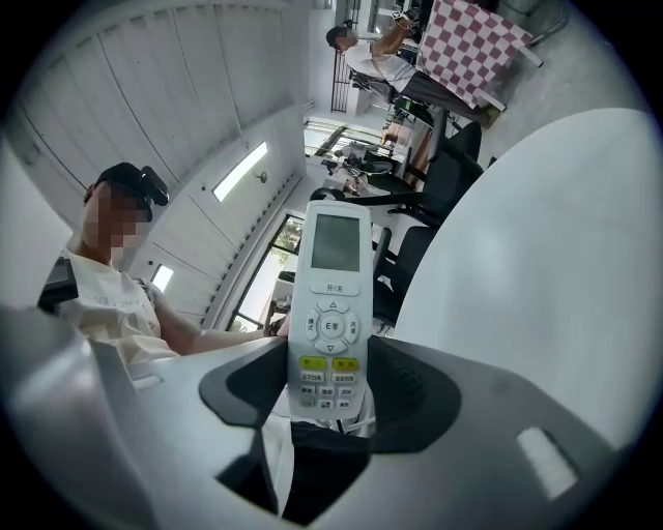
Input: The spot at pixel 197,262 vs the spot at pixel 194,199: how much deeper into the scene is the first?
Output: Roughly 0.40 metres
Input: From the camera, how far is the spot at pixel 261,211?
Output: Roughly 3.09 metres
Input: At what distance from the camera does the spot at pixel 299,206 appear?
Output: Roughly 3.37 metres
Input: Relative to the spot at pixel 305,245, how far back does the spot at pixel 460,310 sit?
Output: Roughly 0.07 metres
